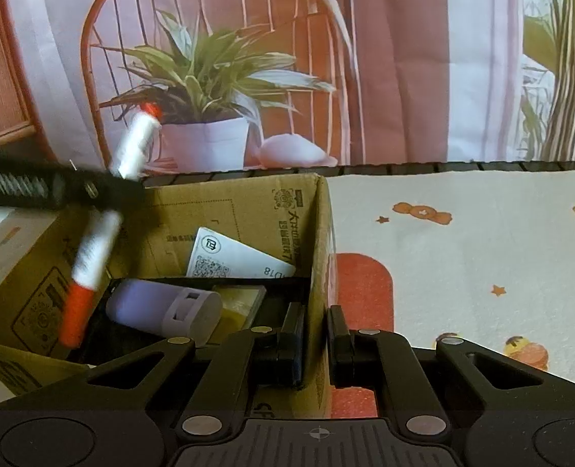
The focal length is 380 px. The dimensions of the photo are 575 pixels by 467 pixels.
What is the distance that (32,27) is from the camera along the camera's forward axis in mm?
459

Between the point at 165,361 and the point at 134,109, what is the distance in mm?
536

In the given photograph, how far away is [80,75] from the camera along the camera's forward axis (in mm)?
504

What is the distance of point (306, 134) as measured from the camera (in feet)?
1.616

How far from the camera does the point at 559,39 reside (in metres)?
0.330

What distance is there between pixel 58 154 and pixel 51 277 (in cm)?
50.6

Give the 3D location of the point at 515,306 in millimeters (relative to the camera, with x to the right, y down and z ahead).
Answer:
(172, 57, 250)

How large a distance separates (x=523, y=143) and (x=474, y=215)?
176 mm

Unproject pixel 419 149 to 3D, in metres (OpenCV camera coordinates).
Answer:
(0.170, -0.110, 0.469)

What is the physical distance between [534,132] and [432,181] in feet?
0.560

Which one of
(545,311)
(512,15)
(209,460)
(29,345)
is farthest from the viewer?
(512,15)

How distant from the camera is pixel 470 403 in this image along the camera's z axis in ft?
0.207

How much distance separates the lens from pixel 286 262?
0.277m

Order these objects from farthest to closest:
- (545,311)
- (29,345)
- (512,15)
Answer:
(512,15) → (545,311) → (29,345)

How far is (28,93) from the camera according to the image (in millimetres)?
540

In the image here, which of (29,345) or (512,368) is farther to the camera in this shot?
(29,345)

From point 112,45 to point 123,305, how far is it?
422mm

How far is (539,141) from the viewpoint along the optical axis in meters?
0.419

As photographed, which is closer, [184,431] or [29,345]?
[184,431]

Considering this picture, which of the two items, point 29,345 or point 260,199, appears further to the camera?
point 260,199

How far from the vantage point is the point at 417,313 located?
0.877 feet

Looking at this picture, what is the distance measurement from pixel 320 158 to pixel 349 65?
0.439ft

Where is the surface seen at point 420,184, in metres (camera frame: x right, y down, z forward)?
(0.152, -0.056, 0.421)
